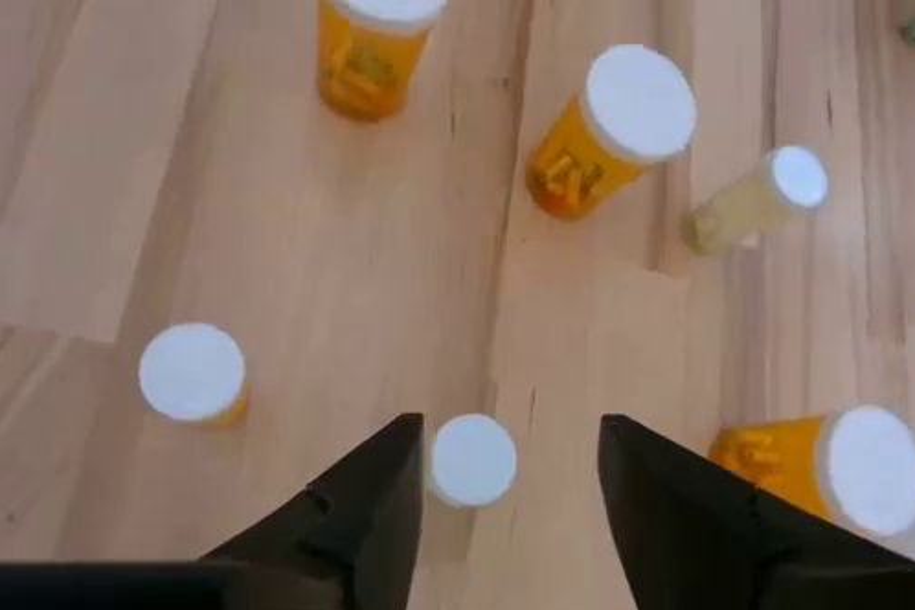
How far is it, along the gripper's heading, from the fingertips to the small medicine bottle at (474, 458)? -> approximately 5.6 cm
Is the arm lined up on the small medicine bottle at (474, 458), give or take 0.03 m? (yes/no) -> no
